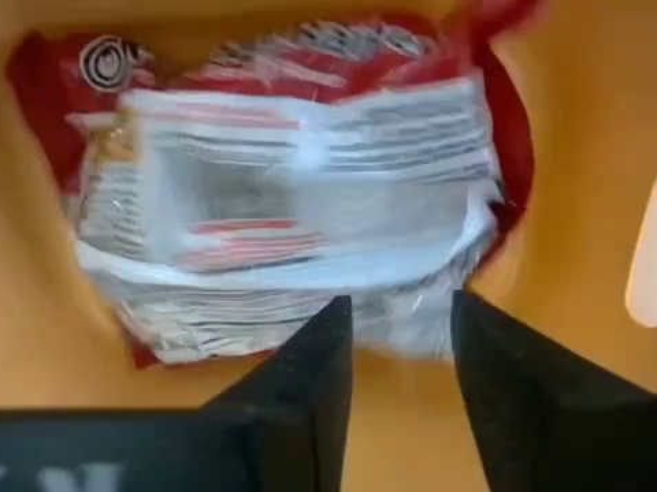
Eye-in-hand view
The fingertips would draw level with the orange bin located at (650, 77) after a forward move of 0.024 m.
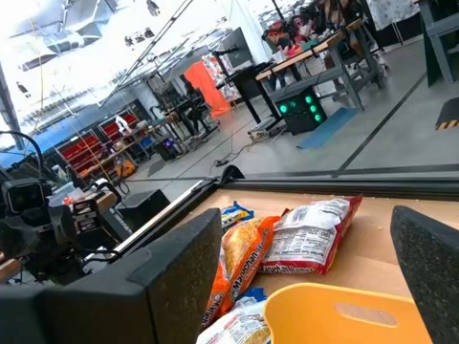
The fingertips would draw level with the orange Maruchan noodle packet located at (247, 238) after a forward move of 0.255 m.
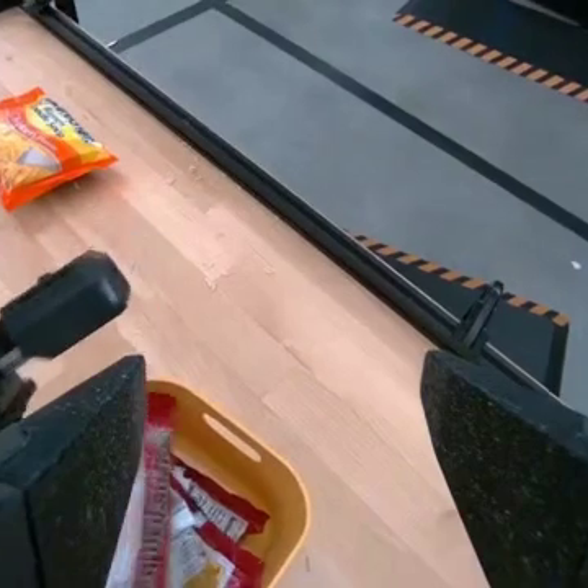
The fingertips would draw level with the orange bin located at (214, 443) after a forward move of 0.212 m.
